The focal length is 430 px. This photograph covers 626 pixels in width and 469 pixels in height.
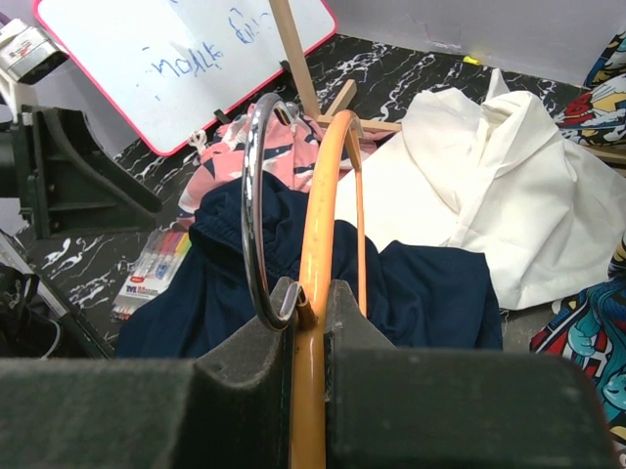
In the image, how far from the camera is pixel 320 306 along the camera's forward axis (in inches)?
4.62

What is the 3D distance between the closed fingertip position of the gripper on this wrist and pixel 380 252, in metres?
0.288

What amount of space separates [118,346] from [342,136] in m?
0.427

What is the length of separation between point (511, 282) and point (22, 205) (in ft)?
1.435

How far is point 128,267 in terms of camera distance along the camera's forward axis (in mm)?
618

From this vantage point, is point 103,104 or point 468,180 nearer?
point 468,180

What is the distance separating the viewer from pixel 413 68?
746 mm

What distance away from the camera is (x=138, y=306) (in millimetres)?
555

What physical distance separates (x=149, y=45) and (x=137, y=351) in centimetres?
50.4

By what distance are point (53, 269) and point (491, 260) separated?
0.624 m

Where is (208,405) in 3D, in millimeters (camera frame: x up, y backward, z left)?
(-16, -39, 9)

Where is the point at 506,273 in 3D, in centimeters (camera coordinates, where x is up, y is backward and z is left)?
(-3.9, -41.5, -19.5)

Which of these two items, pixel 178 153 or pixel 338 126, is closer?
pixel 338 126

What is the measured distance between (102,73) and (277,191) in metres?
0.398

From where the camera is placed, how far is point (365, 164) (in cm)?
52.7

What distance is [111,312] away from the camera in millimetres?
572

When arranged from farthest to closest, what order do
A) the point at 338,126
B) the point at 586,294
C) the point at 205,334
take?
the point at 205,334 → the point at 586,294 → the point at 338,126

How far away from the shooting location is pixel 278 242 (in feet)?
1.474

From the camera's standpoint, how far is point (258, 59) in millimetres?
767

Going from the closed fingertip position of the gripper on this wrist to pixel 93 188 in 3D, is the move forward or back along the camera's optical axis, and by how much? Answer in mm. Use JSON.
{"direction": "forward", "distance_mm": 201}

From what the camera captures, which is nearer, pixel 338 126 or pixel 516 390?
pixel 516 390

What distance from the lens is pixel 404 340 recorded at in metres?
0.351

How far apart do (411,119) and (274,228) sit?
248 mm

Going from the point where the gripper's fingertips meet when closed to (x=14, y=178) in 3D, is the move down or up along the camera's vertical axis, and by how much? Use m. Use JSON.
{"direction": "up", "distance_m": 0.063}

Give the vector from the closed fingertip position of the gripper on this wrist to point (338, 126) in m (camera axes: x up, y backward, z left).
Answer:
(0.071, -0.055, -0.012)

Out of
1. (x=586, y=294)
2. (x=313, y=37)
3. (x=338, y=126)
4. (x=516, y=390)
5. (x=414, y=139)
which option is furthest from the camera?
(x=313, y=37)

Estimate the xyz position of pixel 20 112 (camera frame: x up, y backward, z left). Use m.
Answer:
(0.094, -0.338, 0.225)
